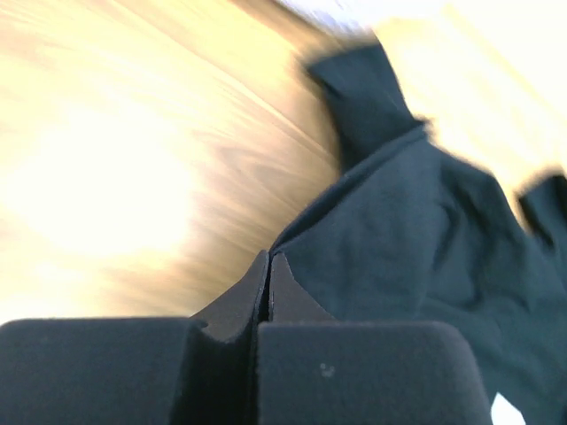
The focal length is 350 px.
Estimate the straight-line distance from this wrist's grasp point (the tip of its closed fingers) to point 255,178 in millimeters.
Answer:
163

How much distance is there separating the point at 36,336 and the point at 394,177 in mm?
339

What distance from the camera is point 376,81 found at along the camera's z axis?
352mm

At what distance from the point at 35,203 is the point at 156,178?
8.2cm

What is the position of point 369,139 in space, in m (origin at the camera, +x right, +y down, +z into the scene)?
(0.082, -0.076, 0.339)

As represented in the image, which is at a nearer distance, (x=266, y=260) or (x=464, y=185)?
(x=266, y=260)

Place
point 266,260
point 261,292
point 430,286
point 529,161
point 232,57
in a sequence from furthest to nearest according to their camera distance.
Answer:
point 529,161, point 430,286, point 232,57, point 266,260, point 261,292

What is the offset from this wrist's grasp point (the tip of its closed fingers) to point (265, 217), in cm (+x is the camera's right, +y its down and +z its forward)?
(-1.2, -1.6, 15.4)

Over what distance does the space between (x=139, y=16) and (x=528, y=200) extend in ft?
1.53

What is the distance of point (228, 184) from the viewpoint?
0.962 ft

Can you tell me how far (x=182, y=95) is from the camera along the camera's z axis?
0.28 meters

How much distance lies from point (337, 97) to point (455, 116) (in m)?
0.16

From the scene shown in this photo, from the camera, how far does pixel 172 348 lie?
0.03 meters

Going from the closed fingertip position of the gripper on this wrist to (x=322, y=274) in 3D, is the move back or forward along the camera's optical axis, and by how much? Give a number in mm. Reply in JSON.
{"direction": "forward", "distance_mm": 152}

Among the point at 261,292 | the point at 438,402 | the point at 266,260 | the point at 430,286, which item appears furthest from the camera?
the point at 430,286

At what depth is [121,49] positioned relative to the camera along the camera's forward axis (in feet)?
0.88

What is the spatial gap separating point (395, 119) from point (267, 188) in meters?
0.15

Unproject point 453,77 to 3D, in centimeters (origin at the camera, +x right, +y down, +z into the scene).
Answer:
(19.8, -16.6, 40.6)

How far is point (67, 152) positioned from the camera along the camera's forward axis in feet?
0.82

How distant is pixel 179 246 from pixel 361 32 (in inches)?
9.74

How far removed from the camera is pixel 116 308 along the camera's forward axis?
254mm

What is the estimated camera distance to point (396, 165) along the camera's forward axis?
1.127ft

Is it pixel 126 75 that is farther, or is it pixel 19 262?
pixel 126 75

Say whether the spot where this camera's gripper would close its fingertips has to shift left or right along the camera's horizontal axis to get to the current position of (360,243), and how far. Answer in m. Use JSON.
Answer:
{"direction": "right", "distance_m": 0.074}

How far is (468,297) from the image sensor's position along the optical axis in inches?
14.31

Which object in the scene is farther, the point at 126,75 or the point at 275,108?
the point at 275,108

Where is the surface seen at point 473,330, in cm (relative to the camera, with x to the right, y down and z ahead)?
(19.3, 11.6, 35.4)
